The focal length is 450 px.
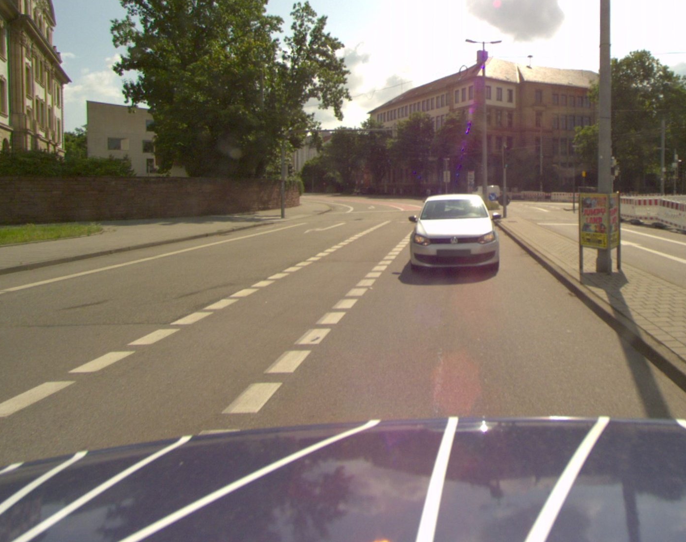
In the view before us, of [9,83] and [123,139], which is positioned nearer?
[9,83]

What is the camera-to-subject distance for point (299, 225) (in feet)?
75.1

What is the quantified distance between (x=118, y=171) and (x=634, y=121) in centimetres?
5517

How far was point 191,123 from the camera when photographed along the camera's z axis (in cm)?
3172

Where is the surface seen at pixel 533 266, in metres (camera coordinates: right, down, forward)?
(3.98, -0.03, 8.74)

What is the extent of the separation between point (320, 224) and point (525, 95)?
6023 cm

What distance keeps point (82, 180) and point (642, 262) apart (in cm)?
2466

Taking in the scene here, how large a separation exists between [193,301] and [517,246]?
7.62 m

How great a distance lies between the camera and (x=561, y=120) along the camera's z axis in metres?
68.5

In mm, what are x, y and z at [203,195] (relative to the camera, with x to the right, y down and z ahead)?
(-7862, -4656, 29171)

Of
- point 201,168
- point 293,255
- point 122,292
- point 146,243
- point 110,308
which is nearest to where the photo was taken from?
point 110,308

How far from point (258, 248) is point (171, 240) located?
163 inches

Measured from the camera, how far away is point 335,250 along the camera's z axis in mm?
13184

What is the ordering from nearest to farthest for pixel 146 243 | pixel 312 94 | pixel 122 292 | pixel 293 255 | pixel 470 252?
1. pixel 470 252
2. pixel 122 292
3. pixel 293 255
4. pixel 146 243
5. pixel 312 94

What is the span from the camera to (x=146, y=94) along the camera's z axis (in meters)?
33.3

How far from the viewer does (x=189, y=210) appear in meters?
28.7

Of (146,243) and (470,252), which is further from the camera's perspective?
(146,243)

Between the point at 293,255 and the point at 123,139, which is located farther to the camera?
the point at 123,139

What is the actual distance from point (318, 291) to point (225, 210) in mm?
24212

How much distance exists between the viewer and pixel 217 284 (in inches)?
367

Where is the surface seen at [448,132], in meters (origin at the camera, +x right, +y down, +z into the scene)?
(15.19, -19.47, 60.18)

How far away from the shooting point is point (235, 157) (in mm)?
28980

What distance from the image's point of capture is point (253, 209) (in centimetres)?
3323
